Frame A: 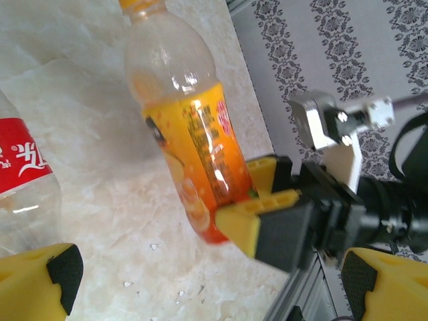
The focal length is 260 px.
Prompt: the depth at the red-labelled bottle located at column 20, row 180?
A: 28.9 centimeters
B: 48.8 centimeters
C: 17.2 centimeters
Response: C

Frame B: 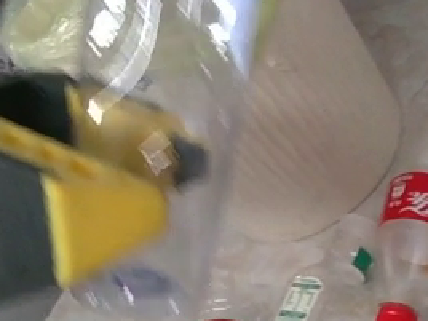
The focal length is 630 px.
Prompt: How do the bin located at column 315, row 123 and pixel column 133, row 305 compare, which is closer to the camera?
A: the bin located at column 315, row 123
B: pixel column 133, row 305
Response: B

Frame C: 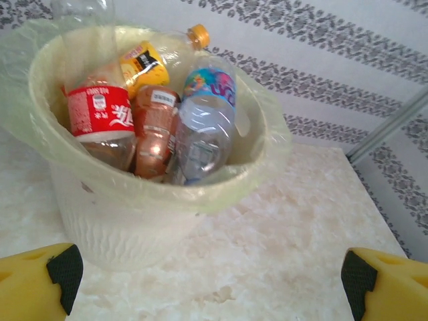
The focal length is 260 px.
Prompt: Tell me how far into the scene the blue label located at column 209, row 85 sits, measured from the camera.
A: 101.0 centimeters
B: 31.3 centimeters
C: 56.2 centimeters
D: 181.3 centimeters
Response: B

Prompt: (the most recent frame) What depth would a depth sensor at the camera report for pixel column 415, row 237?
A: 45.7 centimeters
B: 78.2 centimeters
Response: B

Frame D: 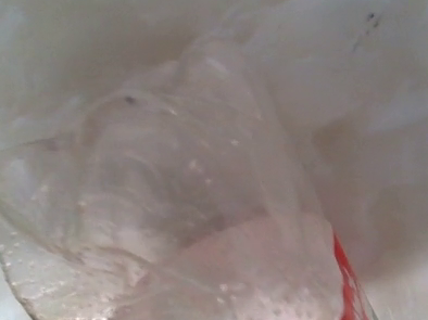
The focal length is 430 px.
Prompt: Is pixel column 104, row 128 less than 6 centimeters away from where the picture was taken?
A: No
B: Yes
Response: A

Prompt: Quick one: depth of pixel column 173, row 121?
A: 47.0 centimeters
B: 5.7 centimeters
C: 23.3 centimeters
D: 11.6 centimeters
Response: D

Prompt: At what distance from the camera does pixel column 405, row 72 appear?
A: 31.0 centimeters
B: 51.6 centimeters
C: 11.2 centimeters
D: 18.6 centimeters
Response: C

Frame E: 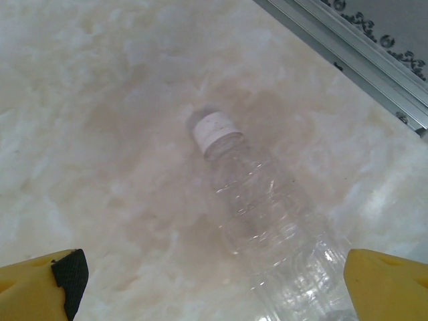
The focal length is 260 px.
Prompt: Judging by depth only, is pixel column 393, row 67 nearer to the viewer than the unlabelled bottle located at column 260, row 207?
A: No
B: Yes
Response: A

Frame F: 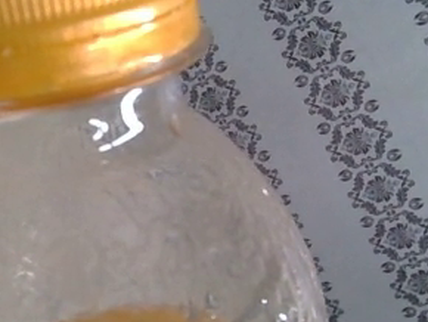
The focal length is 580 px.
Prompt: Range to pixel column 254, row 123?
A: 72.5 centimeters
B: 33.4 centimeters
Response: A

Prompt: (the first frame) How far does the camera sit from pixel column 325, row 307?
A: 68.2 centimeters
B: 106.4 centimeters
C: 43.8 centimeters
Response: A

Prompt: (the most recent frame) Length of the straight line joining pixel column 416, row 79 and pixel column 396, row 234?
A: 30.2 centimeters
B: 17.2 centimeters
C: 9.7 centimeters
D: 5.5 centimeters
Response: B

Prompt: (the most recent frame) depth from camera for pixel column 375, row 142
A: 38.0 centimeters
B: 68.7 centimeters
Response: B

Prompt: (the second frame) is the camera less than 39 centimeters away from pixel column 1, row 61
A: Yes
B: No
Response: B

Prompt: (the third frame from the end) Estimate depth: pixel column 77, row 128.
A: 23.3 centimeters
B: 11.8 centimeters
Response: B

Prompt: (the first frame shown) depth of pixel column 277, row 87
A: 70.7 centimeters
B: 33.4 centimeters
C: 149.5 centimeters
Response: A

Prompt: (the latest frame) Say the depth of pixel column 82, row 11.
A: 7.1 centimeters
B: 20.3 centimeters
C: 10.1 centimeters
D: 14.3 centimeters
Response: A

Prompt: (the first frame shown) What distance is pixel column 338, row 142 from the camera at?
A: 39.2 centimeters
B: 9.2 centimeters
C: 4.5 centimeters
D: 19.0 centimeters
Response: D

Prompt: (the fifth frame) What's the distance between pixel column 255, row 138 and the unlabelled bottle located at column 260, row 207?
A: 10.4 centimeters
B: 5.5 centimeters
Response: B

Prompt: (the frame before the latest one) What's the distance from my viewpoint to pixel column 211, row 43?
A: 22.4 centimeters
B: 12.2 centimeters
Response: A

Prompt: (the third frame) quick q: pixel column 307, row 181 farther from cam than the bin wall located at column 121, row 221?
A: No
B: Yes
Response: B

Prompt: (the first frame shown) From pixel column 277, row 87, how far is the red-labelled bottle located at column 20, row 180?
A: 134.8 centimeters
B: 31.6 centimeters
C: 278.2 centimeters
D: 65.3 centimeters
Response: D

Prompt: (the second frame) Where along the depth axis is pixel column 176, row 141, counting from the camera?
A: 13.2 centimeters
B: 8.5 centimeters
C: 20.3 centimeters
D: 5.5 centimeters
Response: C

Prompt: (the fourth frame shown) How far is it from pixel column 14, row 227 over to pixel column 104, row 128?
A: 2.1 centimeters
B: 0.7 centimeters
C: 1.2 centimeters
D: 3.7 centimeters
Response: D

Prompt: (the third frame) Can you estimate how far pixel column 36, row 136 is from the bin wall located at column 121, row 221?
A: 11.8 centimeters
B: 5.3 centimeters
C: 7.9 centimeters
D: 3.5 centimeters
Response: A

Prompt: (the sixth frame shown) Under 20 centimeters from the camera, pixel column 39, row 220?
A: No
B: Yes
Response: B

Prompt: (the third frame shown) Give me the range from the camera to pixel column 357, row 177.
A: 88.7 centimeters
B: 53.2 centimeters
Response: A

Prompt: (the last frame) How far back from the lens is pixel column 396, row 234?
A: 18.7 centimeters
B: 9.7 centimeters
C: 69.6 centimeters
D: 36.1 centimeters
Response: C

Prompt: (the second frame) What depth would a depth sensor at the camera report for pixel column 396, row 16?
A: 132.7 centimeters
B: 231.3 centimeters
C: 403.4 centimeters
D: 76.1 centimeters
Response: D

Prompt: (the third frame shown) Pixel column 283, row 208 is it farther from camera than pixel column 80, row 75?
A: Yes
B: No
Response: A

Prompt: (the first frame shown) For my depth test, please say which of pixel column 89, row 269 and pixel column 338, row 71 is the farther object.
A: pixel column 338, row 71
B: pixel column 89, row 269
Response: A

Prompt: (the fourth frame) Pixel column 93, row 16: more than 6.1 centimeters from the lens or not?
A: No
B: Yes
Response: B

